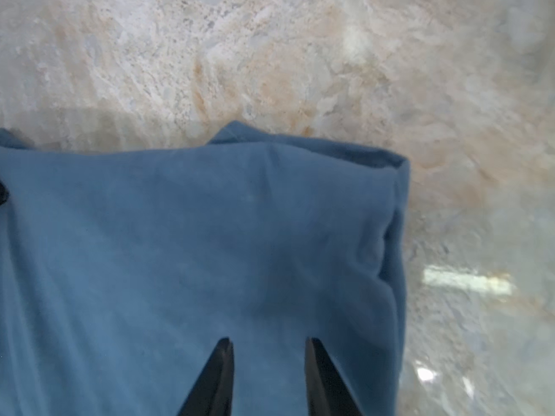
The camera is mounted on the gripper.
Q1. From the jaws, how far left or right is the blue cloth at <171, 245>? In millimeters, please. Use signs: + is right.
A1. -50

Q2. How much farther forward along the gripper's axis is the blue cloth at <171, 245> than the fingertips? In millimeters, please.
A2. 45

